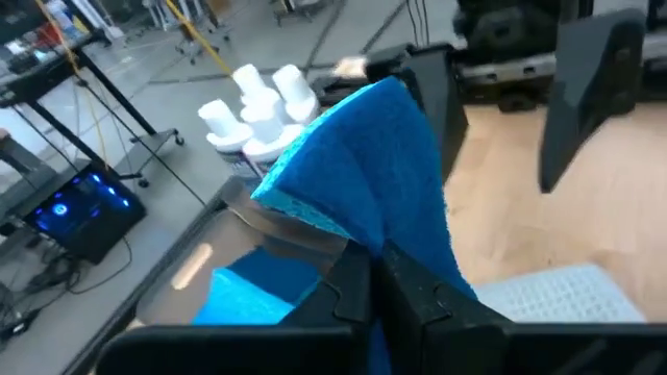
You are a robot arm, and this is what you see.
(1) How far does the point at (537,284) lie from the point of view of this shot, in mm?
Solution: 269
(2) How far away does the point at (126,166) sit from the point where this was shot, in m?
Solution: 2.603
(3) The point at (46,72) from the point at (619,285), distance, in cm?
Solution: 277.3
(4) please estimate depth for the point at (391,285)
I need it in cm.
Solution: 8.1
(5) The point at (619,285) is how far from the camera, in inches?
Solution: 10.3
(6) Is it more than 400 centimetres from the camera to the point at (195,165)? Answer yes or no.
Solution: no
